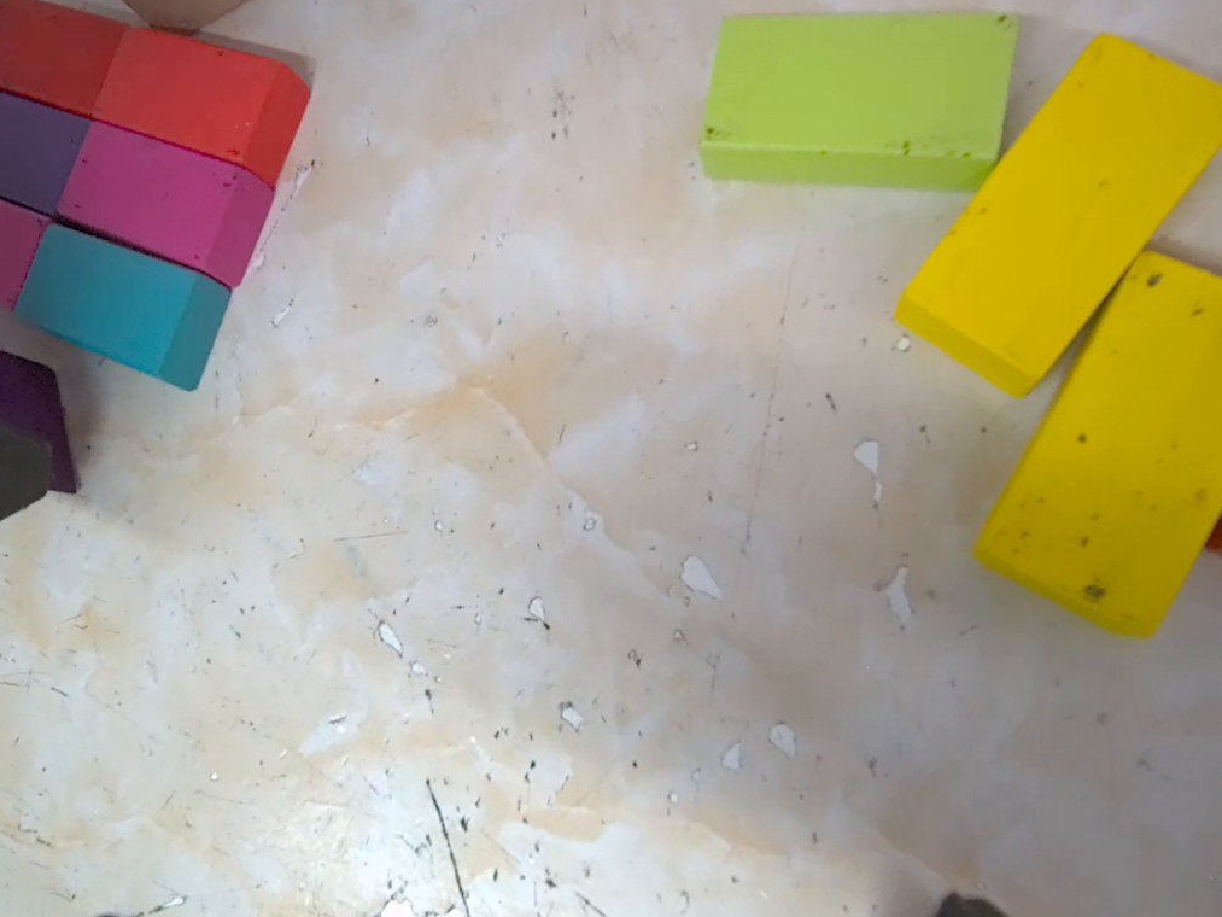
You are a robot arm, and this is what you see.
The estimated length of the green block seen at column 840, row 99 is 5.9 cm.
